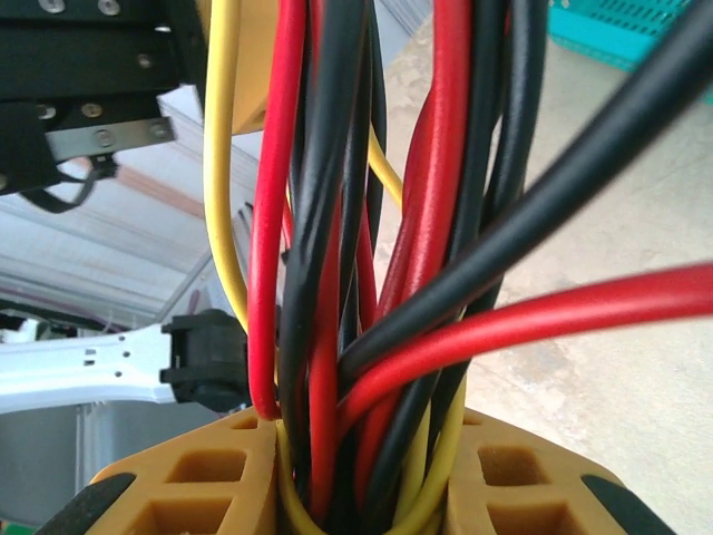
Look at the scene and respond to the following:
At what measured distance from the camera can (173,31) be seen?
15.1cm

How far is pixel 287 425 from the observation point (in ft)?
0.227

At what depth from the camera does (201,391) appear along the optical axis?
39.6cm

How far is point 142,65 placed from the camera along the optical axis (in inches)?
5.80

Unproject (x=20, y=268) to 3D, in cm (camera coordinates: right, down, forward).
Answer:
(-49.1, 0.5, 64.1)

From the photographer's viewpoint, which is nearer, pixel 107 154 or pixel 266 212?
pixel 266 212

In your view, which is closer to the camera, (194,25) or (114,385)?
(194,25)

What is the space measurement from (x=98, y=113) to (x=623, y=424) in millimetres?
341

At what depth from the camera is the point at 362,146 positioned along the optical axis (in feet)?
0.211

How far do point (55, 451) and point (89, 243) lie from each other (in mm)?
479

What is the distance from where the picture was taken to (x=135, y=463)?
67 mm

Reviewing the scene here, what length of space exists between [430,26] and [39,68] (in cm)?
52.6

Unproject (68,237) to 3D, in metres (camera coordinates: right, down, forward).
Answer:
(-0.420, -0.039, 0.640)

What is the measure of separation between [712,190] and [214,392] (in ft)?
1.389

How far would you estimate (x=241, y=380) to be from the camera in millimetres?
405

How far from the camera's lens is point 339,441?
6.5 centimetres

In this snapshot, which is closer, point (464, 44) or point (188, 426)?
point (464, 44)
